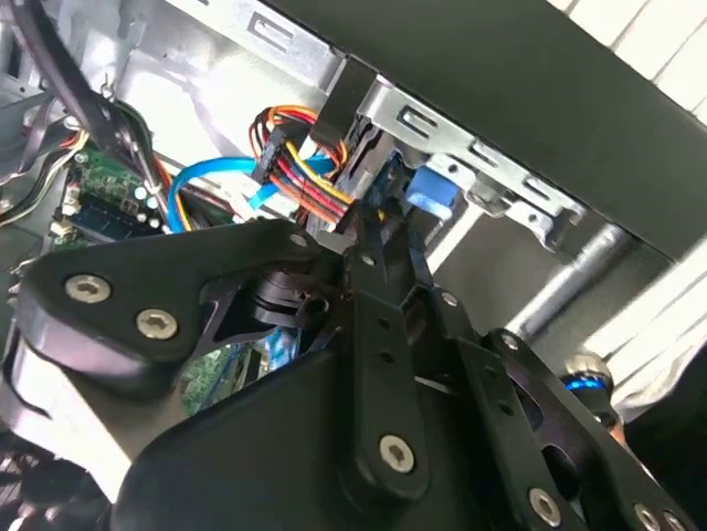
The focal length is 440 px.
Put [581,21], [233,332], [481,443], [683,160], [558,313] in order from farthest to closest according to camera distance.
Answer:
[581,21] → [558,313] → [683,160] → [233,332] → [481,443]

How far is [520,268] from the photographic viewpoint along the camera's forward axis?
0.671 feet

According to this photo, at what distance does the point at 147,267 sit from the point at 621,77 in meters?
0.128

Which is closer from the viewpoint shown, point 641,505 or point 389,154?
point 641,505

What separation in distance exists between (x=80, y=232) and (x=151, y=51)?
0.134 metres

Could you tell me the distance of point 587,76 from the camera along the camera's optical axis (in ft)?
0.386

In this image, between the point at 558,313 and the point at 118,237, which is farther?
the point at 118,237

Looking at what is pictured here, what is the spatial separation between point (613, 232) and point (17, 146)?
0.274 meters

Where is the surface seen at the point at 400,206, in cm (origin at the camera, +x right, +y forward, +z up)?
(1.8, 16.2, 2.1)

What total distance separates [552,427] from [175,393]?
8.2cm

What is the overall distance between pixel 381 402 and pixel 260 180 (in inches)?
4.25

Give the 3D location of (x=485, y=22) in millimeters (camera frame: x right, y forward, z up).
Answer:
(34, 110, 61)

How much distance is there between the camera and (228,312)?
0.331 feet

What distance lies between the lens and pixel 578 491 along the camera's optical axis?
9.0cm

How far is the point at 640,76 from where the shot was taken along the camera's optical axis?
118 mm

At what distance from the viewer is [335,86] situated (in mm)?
124

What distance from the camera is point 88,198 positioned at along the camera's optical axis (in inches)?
11.96

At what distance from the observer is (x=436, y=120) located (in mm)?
128

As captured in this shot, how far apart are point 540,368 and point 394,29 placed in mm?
95

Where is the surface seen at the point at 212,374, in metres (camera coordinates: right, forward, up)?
(-0.127, 0.402, -0.102)

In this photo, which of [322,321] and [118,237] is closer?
[322,321]

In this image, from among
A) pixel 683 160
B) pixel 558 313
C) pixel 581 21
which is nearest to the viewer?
pixel 683 160

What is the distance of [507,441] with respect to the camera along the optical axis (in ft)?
0.244
